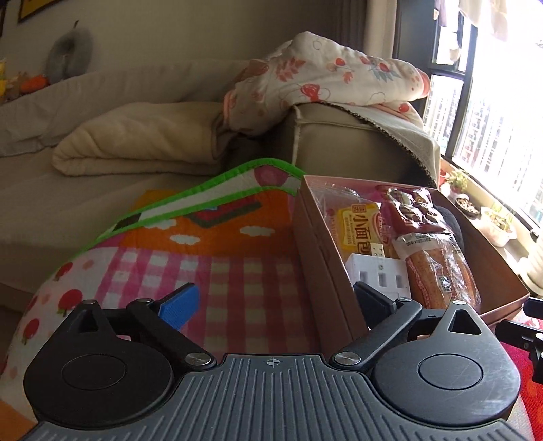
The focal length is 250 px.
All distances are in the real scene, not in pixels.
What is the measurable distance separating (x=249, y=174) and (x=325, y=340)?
0.247 meters

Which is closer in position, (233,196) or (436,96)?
(233,196)

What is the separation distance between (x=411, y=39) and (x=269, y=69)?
68.1 cm

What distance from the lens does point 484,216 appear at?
1.352m

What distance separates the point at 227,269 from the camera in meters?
0.234

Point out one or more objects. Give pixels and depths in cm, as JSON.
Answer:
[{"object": "folded blanket", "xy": [143, 142], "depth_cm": 46.1}, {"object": "beige sofa", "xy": [102, 190], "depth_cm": 45.6}]

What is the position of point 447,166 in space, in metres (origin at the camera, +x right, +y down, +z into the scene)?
(1.755, -0.576, 2.063)

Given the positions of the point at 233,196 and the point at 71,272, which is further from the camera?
the point at 233,196

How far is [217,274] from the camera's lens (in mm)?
227

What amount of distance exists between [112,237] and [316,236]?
21.9cm

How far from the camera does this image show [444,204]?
10.04 inches

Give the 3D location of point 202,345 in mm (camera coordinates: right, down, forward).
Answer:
(-51, 89, 167)

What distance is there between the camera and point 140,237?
0.249 m

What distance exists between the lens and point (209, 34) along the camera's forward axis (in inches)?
32.99

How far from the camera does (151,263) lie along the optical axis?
222 mm

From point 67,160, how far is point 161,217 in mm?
445

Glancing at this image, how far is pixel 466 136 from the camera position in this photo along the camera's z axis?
1914 millimetres

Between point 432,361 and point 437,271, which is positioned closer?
point 432,361
